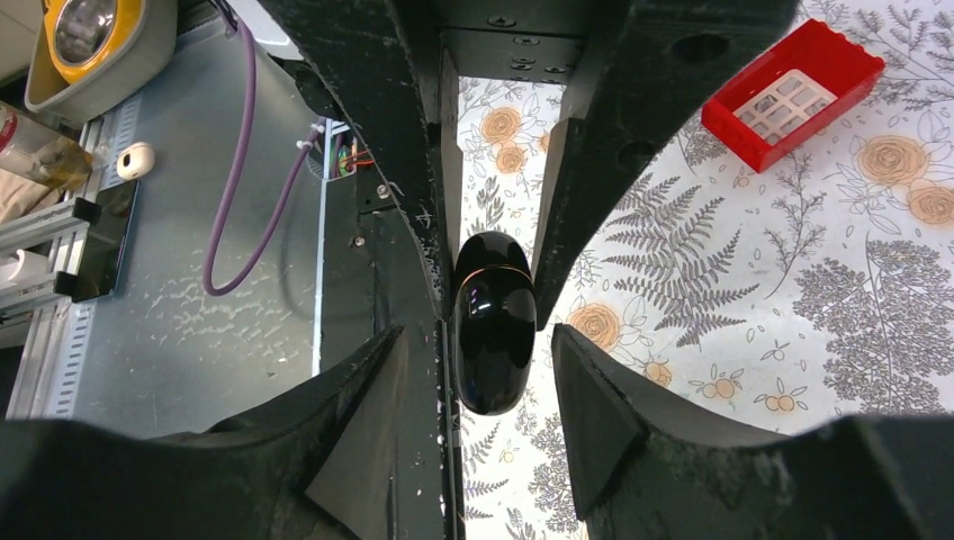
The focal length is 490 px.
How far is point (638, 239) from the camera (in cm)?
38.4
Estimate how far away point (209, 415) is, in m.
0.478
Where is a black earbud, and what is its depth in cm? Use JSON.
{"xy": [495, 303], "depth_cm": 13.1}
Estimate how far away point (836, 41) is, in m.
0.344
